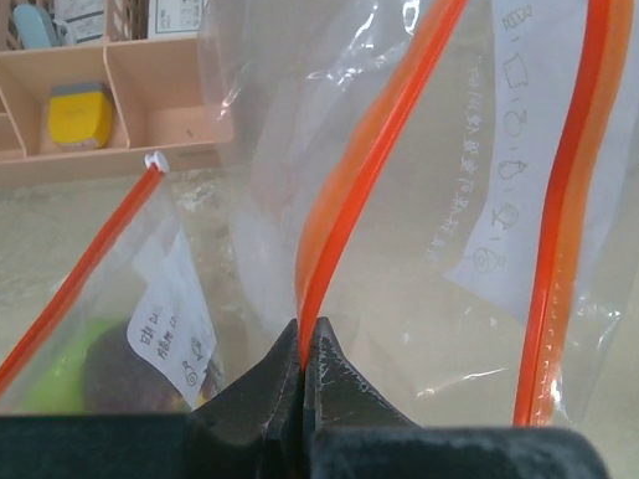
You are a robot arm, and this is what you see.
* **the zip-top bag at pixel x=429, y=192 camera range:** 41.3 cm
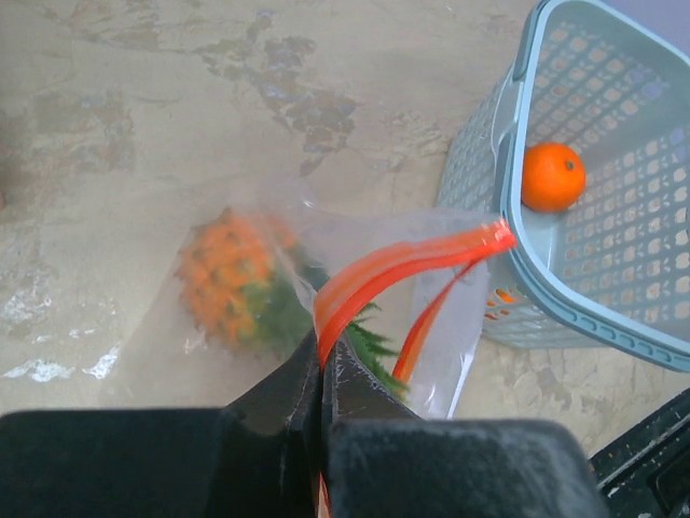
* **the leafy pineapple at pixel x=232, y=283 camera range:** 35.0 cm
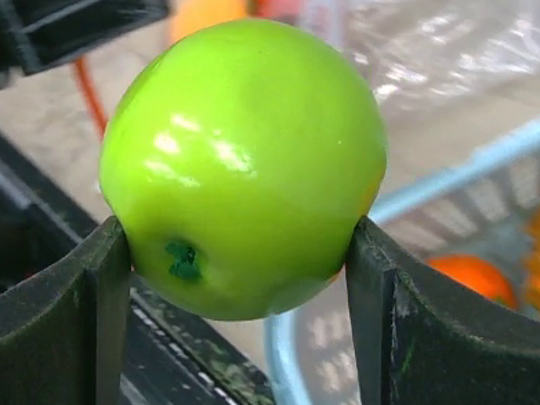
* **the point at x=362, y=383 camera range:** 12.3 cm
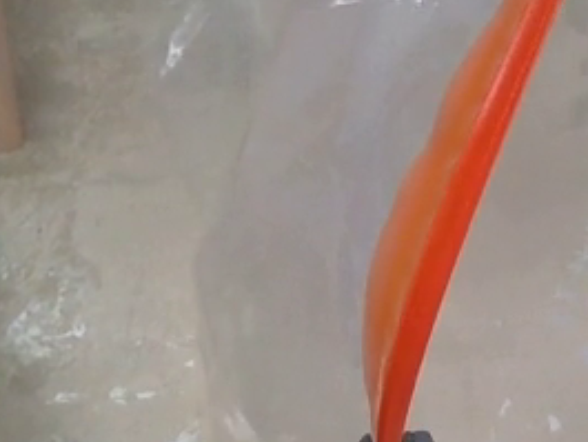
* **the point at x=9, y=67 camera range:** 38.6 cm
